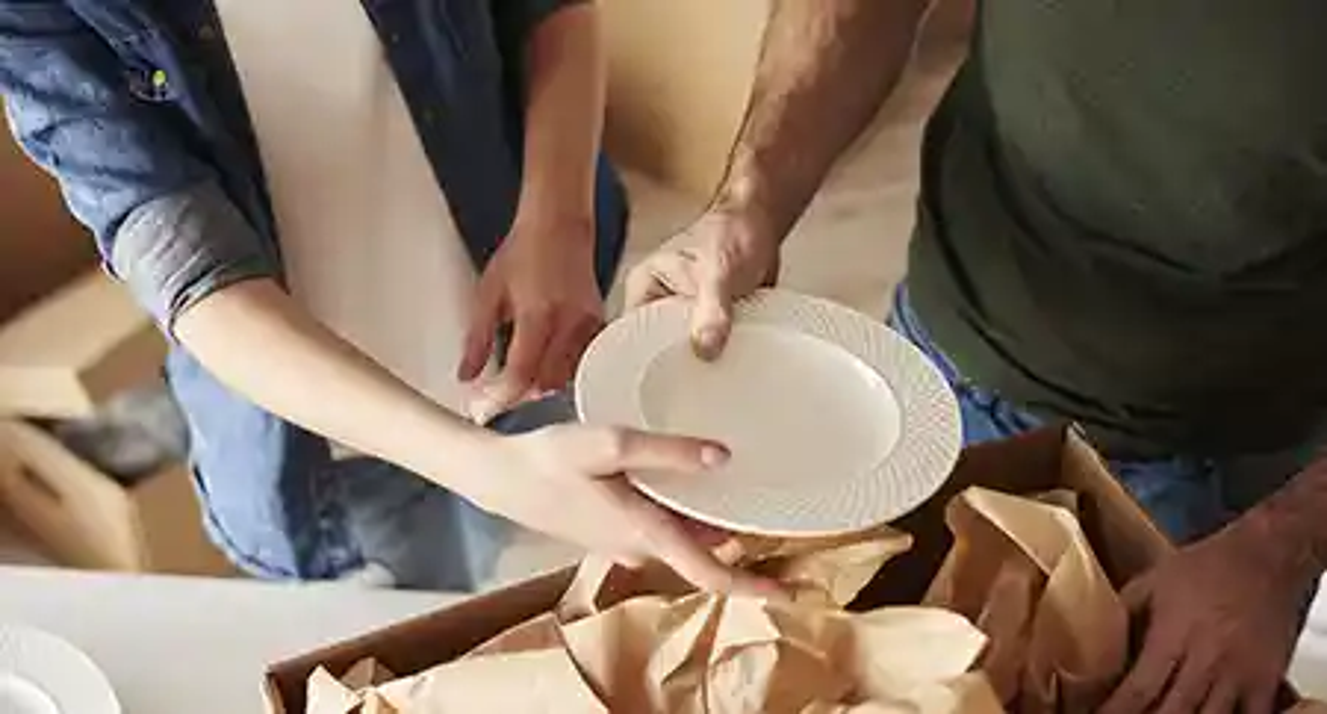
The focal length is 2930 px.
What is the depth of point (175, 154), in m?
2.106
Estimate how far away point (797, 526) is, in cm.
178.7
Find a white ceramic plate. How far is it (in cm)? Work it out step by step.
Position in the image: (779, 414)
Opposite edges: (579, 370), (956, 449)
Size in the image = √((956 − 579)² + (449 − 370)²) = 385 px
True size ≈ 25.5 cm
Distance = focal length × true size / size in the image = 2930 × 25.5 / 385 = 194.1 cm
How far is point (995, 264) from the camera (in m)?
2.242
